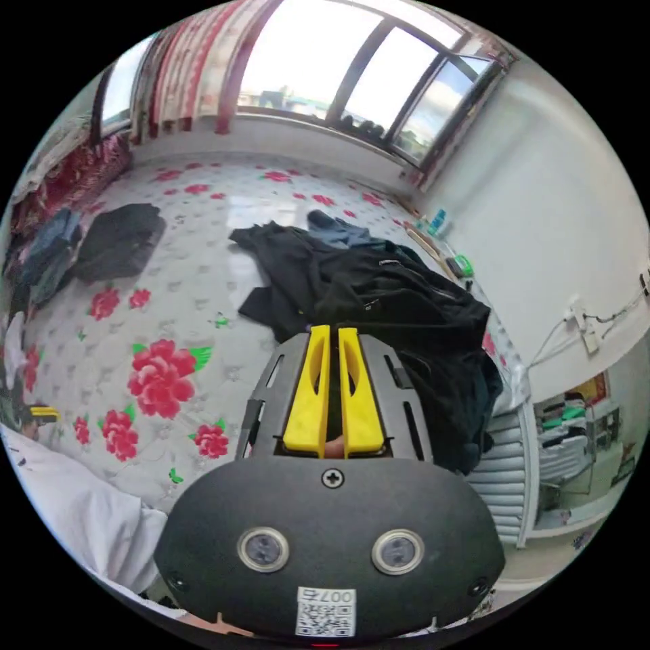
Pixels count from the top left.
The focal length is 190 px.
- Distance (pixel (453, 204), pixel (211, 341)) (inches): 89
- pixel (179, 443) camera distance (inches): 13
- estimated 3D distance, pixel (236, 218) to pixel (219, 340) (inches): 25
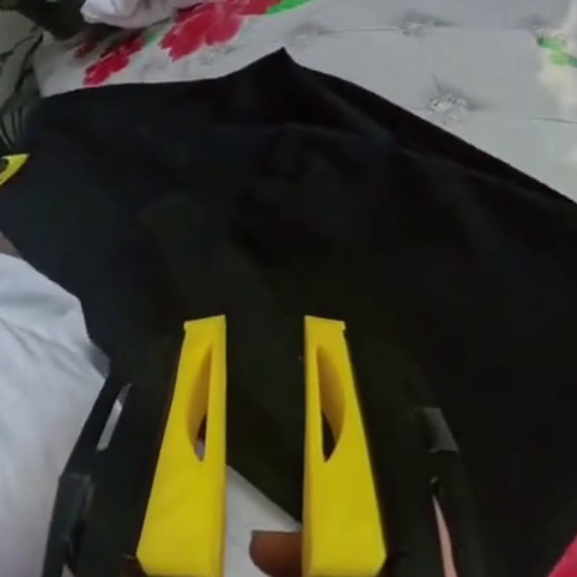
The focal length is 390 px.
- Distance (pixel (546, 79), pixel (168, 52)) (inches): 20
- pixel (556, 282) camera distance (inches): 9
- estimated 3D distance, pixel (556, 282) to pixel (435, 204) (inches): 4
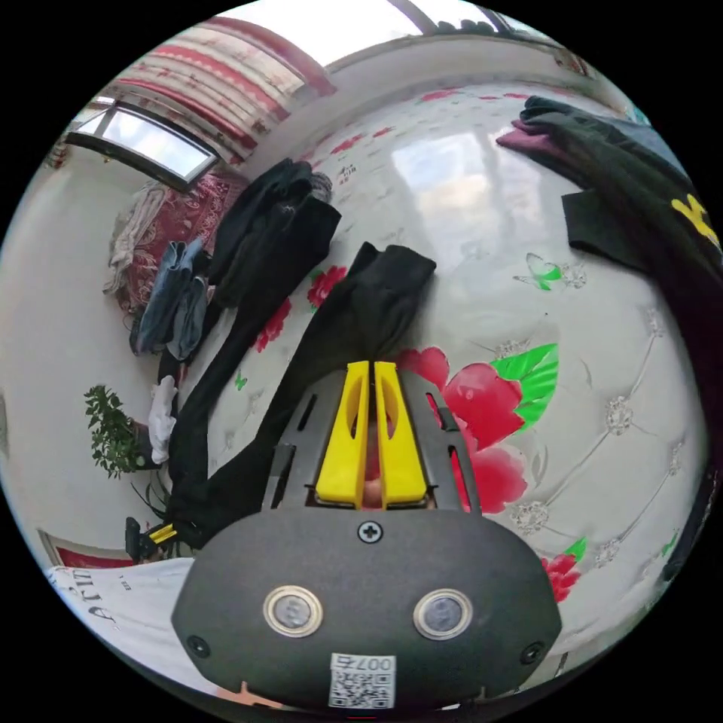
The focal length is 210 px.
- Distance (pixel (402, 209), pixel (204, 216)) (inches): 58
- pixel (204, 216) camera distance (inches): 37
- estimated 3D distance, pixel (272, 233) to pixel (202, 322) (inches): 19
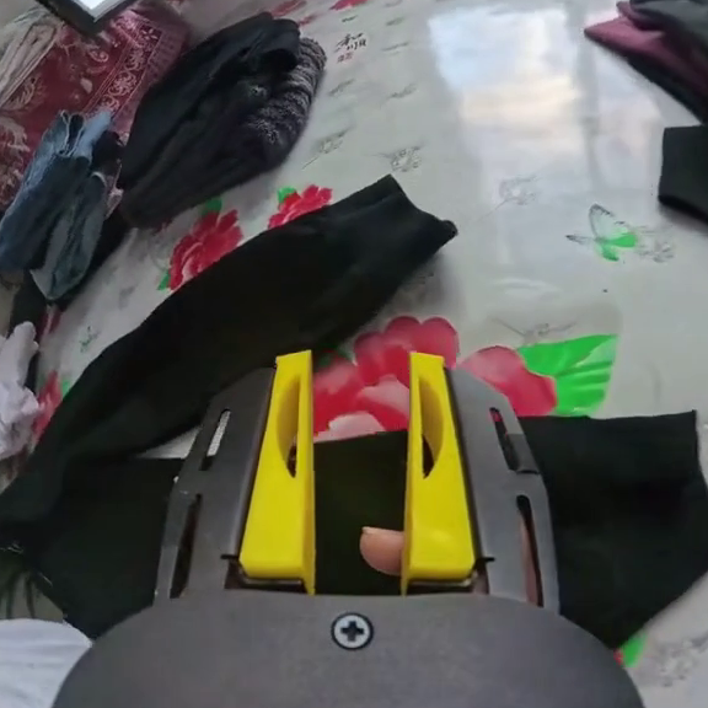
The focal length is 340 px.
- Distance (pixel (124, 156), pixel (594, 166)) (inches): 28
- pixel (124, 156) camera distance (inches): 19
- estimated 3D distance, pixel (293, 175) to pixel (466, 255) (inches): 11
